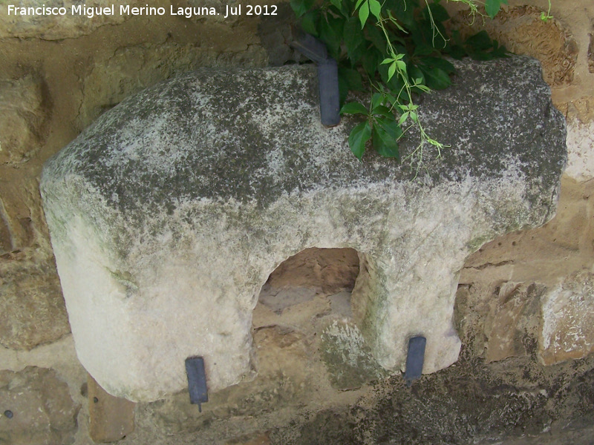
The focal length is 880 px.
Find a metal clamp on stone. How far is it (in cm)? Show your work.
Pixel: (323, 77)
Opposite edges: (309, 34), (337, 124)
Size in the image = sqrt((337 - 309)^2 + (124 - 34)^2) = 94 px
Real size ≈ 14.0 cm
Depth = focal length * real size / size in the image = 880 * 14.0 / 94 = 131.1 cm
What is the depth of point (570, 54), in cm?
152.3
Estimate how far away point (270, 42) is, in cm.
146.6
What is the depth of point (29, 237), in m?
1.52
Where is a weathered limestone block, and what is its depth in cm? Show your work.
Pixel: (278, 198)
Opposite edges: (59, 261), (564, 153)
Size in the image = sqrt((564 - 59)^2 + (261 - 153)^2) = 516 px
Real size ≈ 77.8 cm
Depth = focal length * real size / size in the image = 880 * 77.8 / 516 = 132.7 cm
